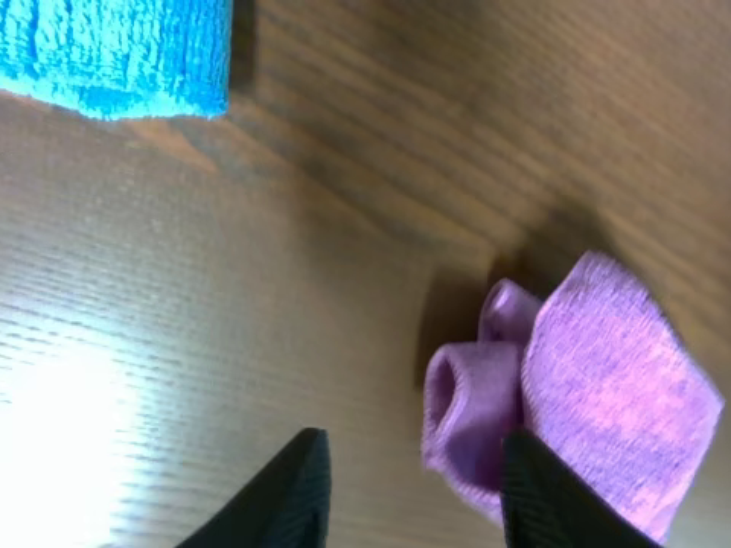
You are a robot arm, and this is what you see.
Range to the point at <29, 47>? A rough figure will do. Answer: 0.14 metres
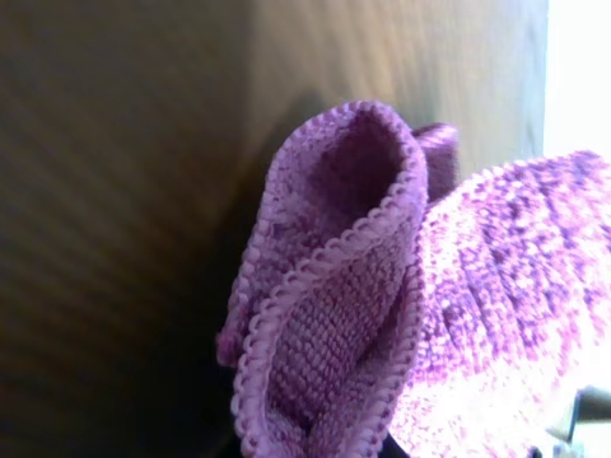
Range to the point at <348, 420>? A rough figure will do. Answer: 0.07 metres
